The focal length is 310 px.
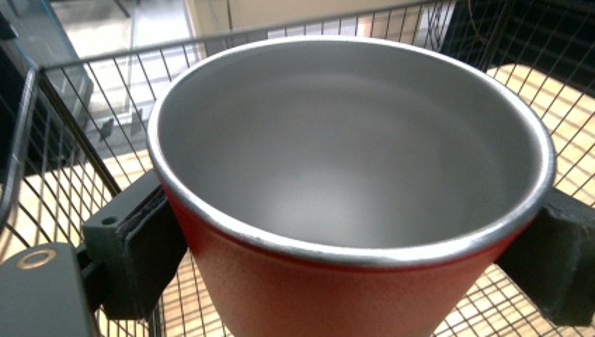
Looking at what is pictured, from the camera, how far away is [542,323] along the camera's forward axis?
0.217 metres

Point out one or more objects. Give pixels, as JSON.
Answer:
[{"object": "cup", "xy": [351, 211]}]

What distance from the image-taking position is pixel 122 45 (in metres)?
2.089

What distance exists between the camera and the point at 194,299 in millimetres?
229

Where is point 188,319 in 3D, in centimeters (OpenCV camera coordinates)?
(-7.9, 10.9, 21.9)

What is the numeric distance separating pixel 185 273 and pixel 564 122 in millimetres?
483

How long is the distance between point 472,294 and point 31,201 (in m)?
0.417

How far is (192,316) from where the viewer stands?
0.220 m

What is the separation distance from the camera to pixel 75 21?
2.414m

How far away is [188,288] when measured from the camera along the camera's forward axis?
0.235 meters

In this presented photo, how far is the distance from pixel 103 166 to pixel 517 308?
0.307m

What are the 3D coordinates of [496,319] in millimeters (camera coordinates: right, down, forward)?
(142, 108, 217)

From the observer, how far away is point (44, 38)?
126.4 cm

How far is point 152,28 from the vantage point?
7.570ft
